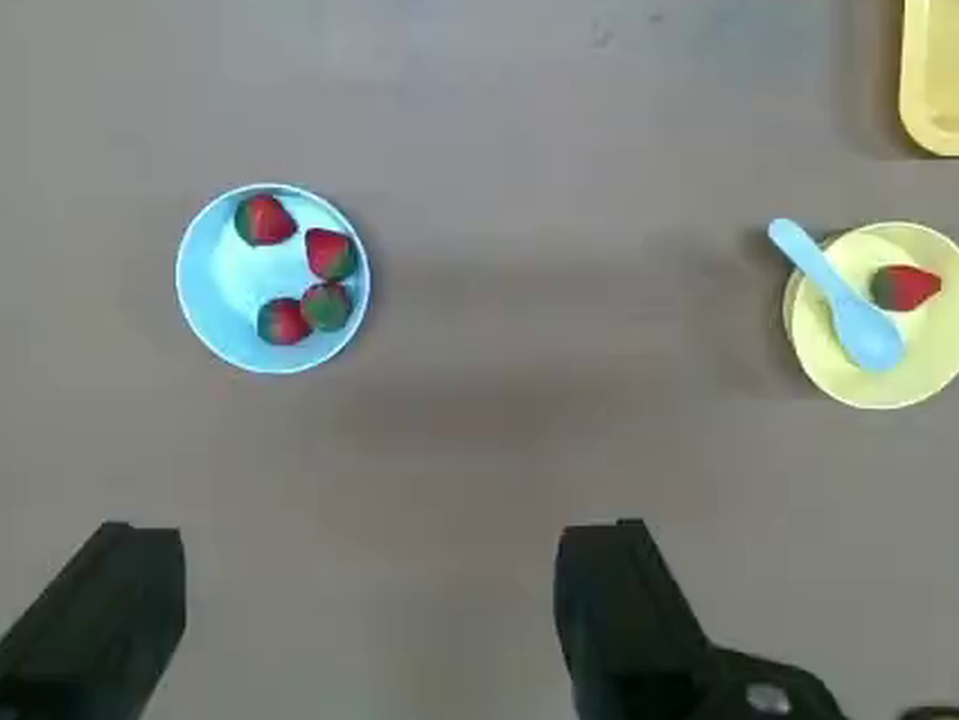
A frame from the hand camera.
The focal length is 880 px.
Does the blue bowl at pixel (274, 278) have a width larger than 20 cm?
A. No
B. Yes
A
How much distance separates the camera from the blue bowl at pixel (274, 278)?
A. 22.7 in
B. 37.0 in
A
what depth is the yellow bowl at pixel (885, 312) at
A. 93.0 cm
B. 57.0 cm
B
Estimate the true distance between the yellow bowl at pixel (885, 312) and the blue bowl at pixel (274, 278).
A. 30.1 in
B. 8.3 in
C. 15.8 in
C
